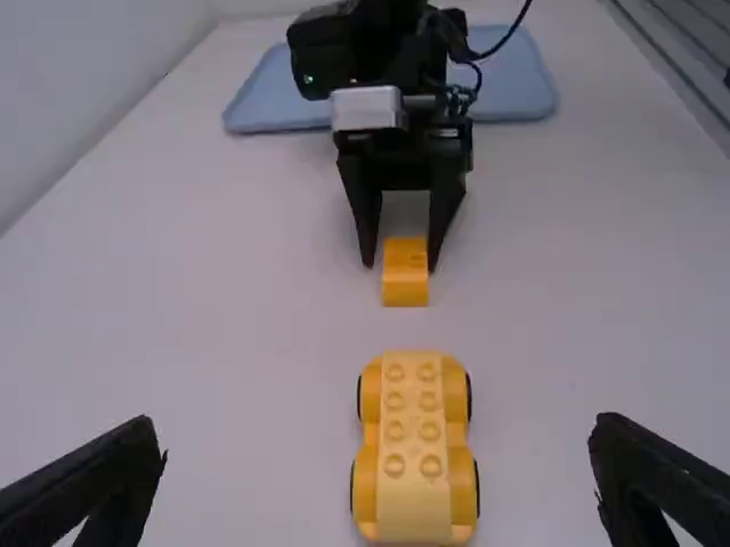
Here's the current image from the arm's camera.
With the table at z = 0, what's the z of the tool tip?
14.8 centimeters
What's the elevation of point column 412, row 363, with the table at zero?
4.0 centimeters
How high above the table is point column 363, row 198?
5.0 centimeters
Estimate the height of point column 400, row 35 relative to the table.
12.7 centimeters
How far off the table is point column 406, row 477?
4.0 centimeters
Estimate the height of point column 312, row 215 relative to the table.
0.0 centimeters
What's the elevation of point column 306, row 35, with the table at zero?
12.6 centimeters
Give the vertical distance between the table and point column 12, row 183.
1.7 centimeters
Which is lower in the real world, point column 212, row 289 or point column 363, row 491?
point column 212, row 289
